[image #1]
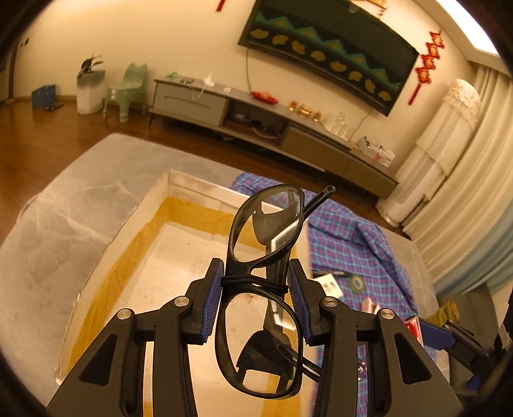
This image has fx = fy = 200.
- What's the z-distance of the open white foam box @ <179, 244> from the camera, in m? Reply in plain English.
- 0.32 meters from the camera.
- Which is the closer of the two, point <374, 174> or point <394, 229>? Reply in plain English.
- Point <374, 174> is in front.
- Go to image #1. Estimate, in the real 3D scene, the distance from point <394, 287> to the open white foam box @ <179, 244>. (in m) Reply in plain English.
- I get 0.52 meters.
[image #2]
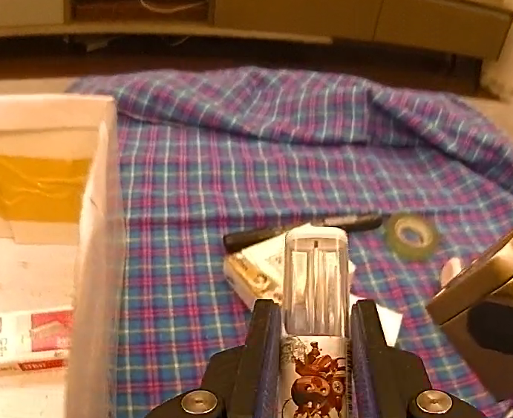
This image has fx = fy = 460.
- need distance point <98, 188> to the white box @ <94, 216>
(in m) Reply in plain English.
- My estimate is 0.02 meters.
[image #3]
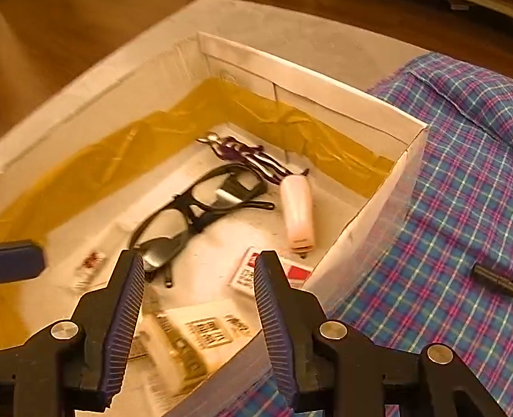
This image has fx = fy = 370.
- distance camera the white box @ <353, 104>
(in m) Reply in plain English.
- Roughly 0.23 meters.
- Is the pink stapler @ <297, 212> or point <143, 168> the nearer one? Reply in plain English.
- The nearer one is the pink stapler @ <297, 212>.
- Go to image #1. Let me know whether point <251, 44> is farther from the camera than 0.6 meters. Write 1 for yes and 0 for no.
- 1
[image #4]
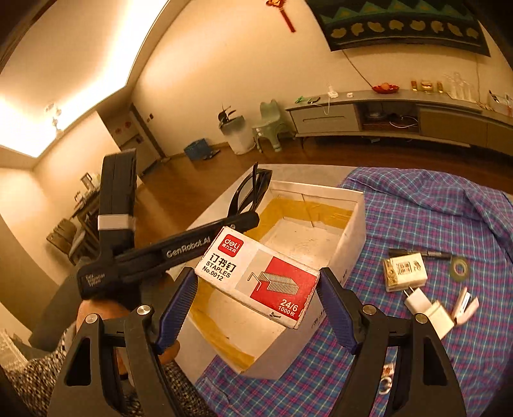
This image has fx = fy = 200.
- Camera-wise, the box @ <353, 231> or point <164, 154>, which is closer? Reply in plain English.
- The box @ <353, 231> is the nearer one.
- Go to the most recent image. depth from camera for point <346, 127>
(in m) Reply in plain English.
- It's 1.31 meters away.
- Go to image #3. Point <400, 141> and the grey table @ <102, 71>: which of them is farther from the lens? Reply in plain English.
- the grey table @ <102, 71>
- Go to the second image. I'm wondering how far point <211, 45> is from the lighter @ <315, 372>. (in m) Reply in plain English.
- They're about 1.65 meters apart.
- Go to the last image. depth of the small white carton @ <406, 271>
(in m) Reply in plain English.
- Its depth is about 0.25 meters.
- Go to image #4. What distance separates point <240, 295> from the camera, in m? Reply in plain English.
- Approximately 0.10 meters.
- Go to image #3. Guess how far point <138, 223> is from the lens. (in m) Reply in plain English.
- Roughly 0.34 meters.
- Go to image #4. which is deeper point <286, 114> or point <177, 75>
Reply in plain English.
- Looks like point <177, 75>.
